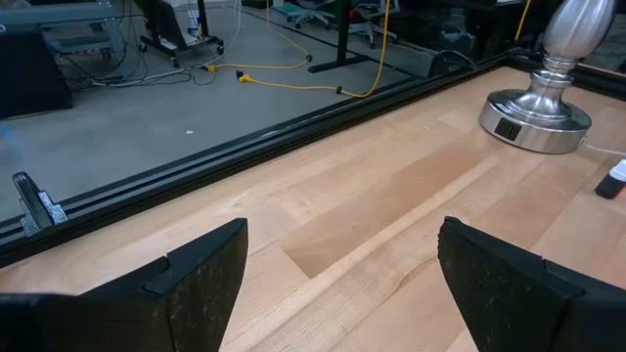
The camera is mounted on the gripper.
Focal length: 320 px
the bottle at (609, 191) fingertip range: 37.4 centimeters
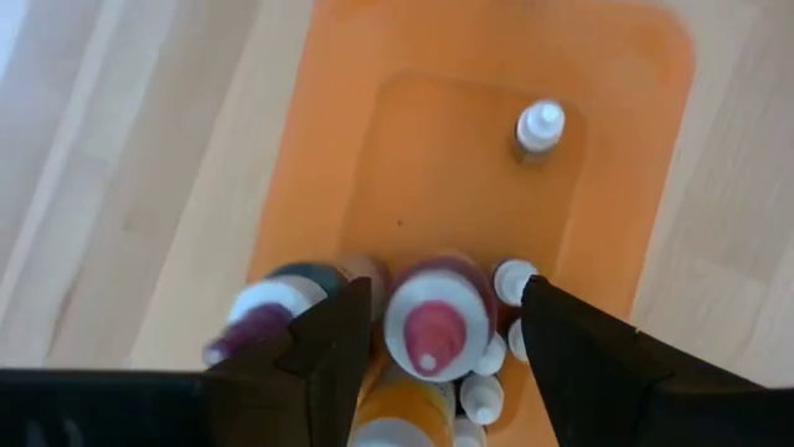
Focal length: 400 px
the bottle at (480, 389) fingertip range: 8.1 centimeters
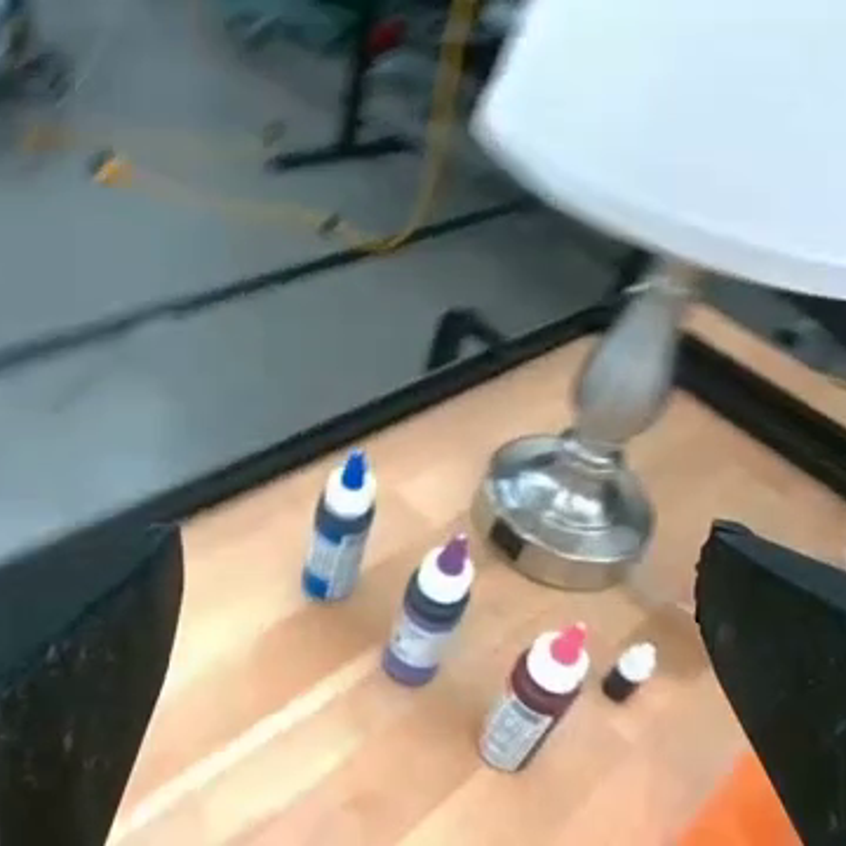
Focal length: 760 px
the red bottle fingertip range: 29.1 centimeters
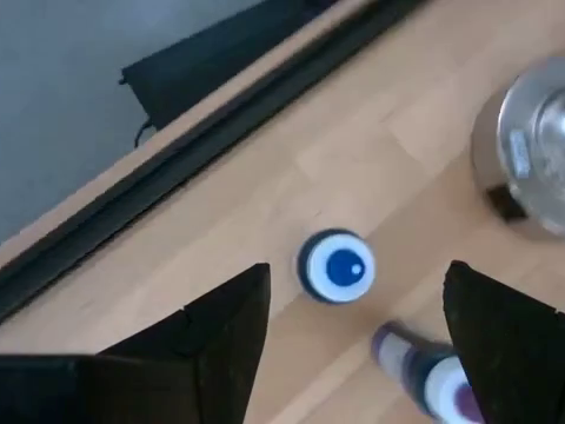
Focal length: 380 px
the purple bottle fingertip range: 9.0 centimeters
